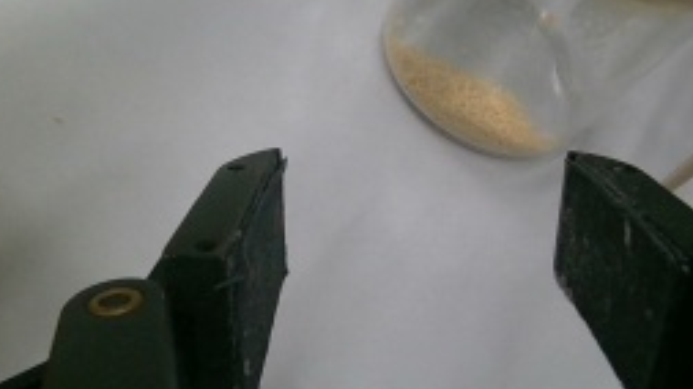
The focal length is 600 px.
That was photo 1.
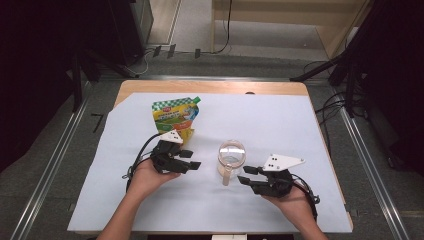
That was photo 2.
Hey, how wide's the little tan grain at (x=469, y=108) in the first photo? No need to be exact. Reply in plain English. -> Something like 19 mm.
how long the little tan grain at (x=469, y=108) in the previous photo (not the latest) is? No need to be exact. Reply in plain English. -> I make the little tan grain at (x=469, y=108) in the previous photo (not the latest) about 57 mm.
